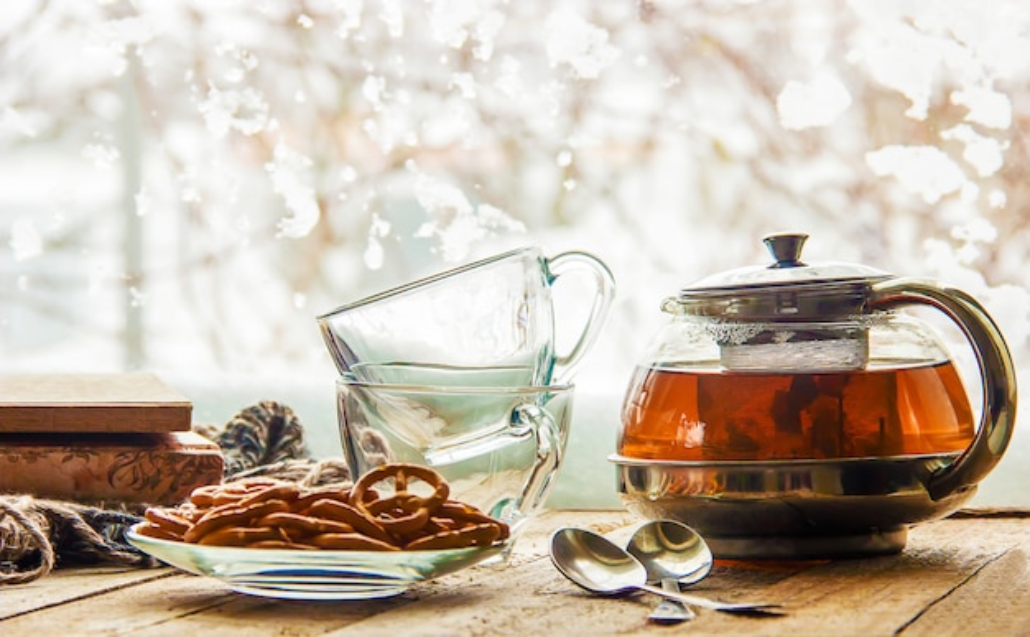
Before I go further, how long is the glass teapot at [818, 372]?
15.0 cm.
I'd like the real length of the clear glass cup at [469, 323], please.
12.0 cm.
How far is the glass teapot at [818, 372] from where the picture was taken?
82.5 cm.
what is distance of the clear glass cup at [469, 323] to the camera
87.3 cm.
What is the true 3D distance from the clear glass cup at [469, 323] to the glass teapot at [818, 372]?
14.8 cm.
